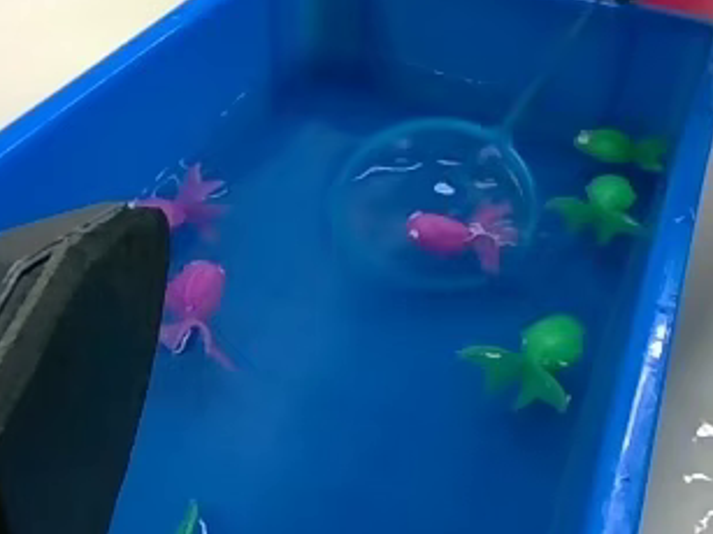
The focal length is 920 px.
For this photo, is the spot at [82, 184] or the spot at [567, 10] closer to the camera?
The spot at [82, 184]
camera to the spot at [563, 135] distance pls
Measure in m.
0.376 meters
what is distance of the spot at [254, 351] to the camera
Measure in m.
0.289 meters
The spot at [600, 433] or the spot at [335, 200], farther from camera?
The spot at [335, 200]
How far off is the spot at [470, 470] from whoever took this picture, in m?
0.254 meters
